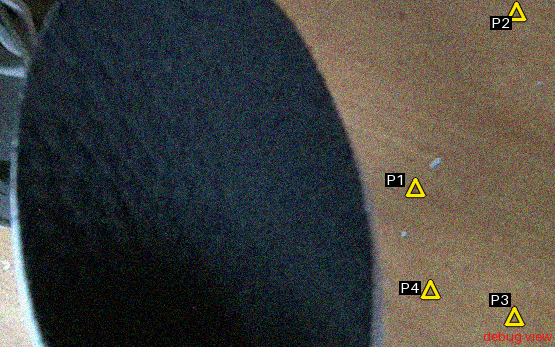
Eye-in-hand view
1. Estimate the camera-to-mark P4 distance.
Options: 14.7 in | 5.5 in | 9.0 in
9.0 in
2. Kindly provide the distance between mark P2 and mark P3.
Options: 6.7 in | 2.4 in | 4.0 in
6.7 in
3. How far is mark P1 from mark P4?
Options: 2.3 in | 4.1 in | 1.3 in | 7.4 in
2.3 in
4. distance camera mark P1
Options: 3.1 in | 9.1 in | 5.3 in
9.1 in
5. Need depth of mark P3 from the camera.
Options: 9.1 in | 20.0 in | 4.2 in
9.1 in
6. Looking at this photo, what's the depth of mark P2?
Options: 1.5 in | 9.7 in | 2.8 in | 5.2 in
9.7 in
